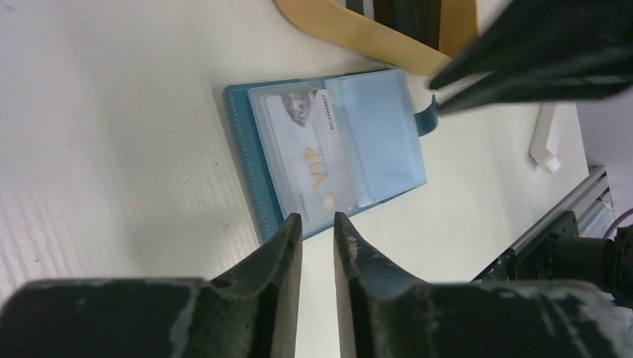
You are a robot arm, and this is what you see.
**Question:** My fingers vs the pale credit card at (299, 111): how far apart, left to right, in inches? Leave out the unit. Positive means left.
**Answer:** 0.5

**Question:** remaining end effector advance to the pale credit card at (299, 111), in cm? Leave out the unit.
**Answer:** 8.9

